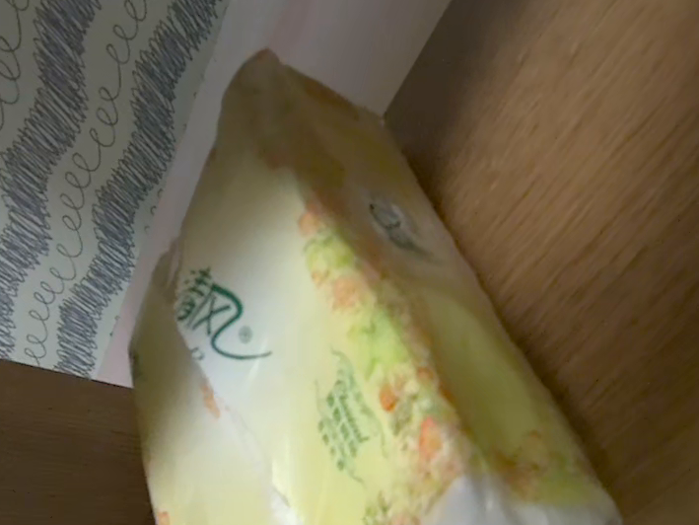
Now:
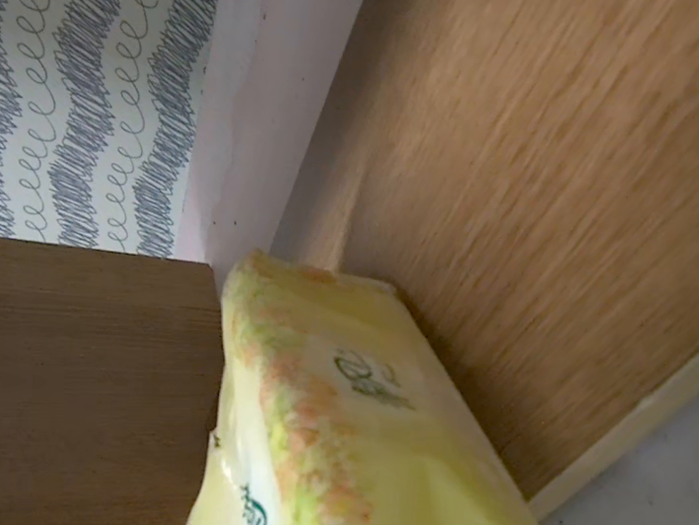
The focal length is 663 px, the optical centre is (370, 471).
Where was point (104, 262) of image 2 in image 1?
[17, 376]
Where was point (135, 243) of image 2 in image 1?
[53, 361]
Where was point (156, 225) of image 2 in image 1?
[78, 347]
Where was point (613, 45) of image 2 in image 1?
[632, 228]
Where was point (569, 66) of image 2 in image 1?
[584, 241]
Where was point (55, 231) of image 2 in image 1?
out of view
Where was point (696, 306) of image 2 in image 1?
out of view
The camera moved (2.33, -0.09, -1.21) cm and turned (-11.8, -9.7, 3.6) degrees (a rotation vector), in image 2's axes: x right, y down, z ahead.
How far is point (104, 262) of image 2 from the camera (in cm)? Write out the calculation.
Same point in image 1: (17, 376)
Lens distortion: small, but non-square pixels can throw off triangulation
Depth by eye: about 37.0 cm
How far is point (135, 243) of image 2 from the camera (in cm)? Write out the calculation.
Same point in image 1: (53, 361)
Lens distortion: small, but non-square pixels can throw off triangulation
Depth by eye: about 51.9 cm
